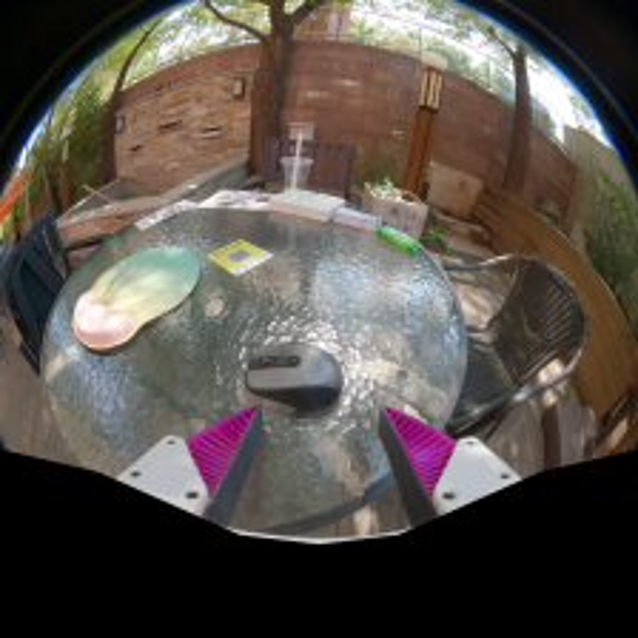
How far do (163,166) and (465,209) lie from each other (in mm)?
4571

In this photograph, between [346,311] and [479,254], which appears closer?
[346,311]

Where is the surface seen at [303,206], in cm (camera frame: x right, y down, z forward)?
(-3.6, -25.4, 52.7)

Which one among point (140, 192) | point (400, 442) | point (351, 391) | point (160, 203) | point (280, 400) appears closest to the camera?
point (400, 442)

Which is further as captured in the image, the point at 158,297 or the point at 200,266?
the point at 200,266

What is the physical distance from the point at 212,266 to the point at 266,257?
0.299 ft

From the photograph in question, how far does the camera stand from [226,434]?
0.114 m

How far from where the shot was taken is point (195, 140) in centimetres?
243.9

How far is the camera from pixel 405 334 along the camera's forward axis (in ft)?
1.005

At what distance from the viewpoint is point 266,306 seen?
0.317 metres

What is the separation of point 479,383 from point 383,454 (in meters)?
0.702

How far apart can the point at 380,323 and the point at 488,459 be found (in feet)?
0.817

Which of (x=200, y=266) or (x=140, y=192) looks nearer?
(x=200, y=266)

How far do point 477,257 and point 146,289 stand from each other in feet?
9.599

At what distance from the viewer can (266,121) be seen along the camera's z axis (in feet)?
7.441

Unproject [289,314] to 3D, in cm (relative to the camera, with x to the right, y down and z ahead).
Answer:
(-3.8, -0.4, 31.0)

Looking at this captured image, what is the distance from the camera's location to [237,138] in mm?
2484

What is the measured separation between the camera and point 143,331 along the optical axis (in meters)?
0.258

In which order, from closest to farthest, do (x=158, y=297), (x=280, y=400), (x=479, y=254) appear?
(x=280, y=400) → (x=158, y=297) → (x=479, y=254)

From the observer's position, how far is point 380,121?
2426 mm

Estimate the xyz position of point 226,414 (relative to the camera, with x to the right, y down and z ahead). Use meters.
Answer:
(-0.085, 0.088, 0.206)

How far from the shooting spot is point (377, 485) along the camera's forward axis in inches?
6.76

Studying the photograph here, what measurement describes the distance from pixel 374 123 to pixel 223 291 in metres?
3.416
